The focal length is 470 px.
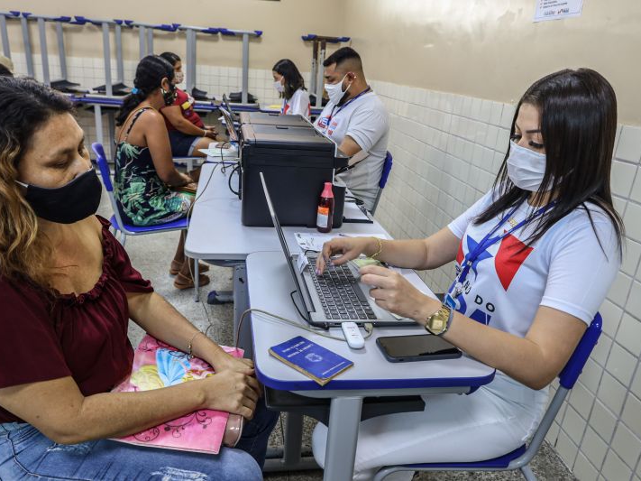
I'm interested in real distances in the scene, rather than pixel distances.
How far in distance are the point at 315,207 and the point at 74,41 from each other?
498 cm

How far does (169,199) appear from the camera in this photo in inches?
104

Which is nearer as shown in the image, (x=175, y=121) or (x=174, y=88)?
(x=174, y=88)

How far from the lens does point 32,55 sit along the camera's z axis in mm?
5199

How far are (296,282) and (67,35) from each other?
5.49m

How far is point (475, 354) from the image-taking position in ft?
3.27

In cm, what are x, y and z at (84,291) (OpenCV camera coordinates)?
(-53, 11, 104)

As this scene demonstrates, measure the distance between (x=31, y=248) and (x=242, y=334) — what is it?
31.6 inches

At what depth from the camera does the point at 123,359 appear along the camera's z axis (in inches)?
42.9

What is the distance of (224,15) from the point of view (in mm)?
5476

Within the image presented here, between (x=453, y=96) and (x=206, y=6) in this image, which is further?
(x=206, y=6)

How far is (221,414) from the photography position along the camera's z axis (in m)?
1.04

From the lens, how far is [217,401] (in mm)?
1048

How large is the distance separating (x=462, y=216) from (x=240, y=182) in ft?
3.13

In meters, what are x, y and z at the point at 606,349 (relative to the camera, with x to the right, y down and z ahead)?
(0.99, 0.38, 1.66)

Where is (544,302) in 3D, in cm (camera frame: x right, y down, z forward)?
(48, 13, 102)

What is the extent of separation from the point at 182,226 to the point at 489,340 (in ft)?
6.36

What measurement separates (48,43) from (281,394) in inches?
226

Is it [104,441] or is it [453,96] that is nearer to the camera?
[104,441]

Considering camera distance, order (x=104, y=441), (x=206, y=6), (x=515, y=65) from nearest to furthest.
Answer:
(x=104, y=441), (x=515, y=65), (x=206, y=6)

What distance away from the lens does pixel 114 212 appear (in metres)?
2.49

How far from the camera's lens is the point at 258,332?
3.46 feet

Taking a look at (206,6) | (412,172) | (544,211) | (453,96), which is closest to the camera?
(544,211)
